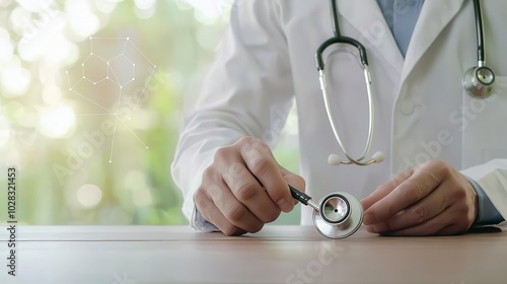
The scene depth at the stethoscope chest piece near column 339, row 215 is 93.8 centimeters.
The estimated width of the stethoscope chest piece near column 339, row 215 is 4.7 centimeters.
